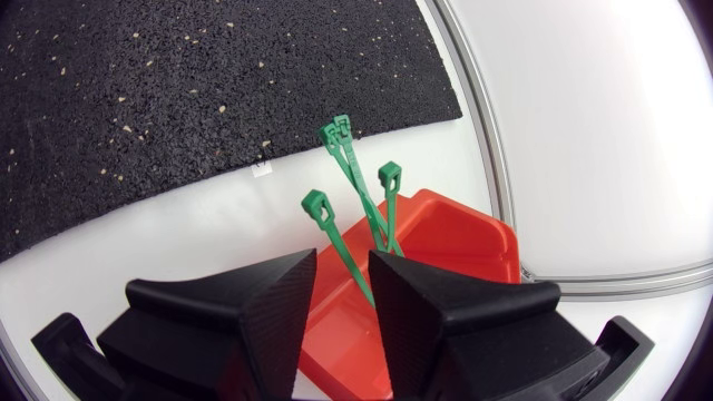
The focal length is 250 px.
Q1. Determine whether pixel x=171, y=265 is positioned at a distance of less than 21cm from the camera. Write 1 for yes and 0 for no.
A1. 1

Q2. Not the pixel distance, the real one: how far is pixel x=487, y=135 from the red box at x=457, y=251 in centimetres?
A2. 32.8cm

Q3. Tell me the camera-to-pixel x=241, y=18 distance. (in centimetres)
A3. 15.2cm

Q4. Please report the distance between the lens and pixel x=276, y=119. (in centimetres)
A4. 16.8cm

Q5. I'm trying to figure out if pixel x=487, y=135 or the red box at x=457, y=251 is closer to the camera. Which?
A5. the red box at x=457, y=251

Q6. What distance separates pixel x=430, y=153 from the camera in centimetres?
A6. 30.3cm

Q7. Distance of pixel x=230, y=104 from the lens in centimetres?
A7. 14.7cm

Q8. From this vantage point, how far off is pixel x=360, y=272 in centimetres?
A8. 12.5cm

